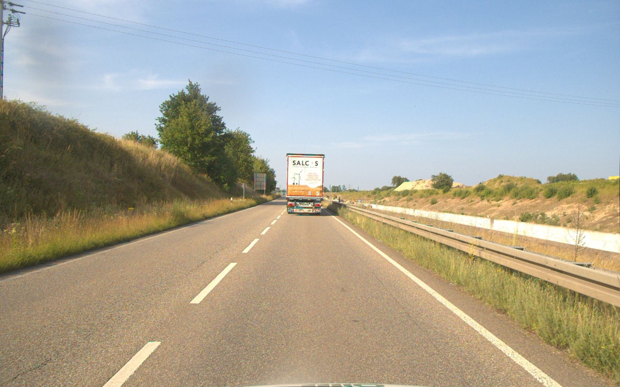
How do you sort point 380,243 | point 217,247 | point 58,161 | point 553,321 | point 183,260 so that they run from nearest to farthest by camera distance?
point 553,321, point 183,260, point 217,247, point 380,243, point 58,161

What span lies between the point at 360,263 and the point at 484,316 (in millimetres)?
5345

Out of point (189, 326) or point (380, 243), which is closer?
point (189, 326)

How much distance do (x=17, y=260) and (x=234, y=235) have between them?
9.56 meters

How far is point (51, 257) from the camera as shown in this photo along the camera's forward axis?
37.6 feet

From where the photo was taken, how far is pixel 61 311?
6726 mm

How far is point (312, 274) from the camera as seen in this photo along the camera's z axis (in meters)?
10.2

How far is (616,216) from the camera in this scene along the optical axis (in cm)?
7086

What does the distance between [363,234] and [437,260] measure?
9979 mm

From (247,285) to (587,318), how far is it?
5050mm

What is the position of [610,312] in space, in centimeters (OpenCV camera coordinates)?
(350, 139, 618)

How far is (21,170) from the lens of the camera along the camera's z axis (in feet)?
64.5

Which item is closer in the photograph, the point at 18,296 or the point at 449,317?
the point at 449,317

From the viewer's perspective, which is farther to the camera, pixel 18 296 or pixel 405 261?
pixel 405 261

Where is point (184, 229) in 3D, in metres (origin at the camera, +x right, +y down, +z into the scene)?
(-5.55, 1.59, 22.19)

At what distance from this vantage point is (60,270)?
34.7 ft

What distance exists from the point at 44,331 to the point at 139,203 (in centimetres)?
2560

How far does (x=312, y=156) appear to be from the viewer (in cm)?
3487

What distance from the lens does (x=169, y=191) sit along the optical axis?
131ft

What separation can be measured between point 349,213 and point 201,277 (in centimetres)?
2294

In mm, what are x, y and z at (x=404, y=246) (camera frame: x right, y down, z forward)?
(2368, 1405, 13744)

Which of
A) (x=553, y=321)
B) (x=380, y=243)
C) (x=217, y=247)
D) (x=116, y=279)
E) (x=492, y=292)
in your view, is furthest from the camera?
(x=380, y=243)

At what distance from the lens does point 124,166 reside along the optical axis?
35.2 metres
